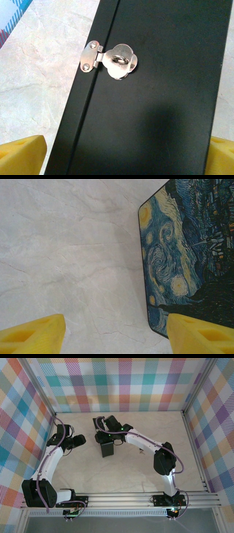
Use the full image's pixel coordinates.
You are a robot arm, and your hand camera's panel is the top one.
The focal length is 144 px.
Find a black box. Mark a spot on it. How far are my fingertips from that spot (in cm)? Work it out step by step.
Where the fingertips would meet: pixel (117, 142), depth ≈ 9.3 cm
Black box: pixel (153, 102), depth ≈ 8.1 cm
Forward = object depth − fingertip depth = 8.1 − 9.3 = -1.2 cm
Right of the fingertips ≈ 2.0 cm
Down from the fingertips ≈ -2.7 cm
Straight-line distance = √(forward² + right² + down²) = √((-1.2)² + 2.0² + (-2.7)²) = 3.6 cm
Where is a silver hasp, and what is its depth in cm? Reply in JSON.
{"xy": [109, 62], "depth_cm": 9.1}
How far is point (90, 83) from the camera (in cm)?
9.2
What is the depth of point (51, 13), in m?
0.379
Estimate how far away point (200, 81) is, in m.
0.077
